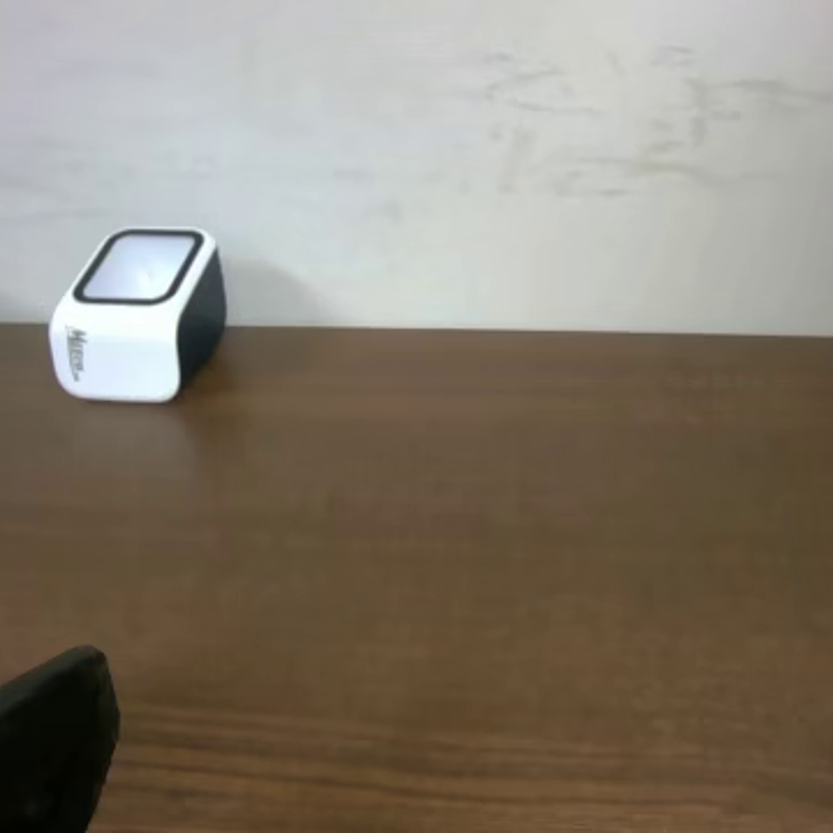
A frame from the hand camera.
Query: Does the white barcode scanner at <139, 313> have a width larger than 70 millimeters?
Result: Yep.
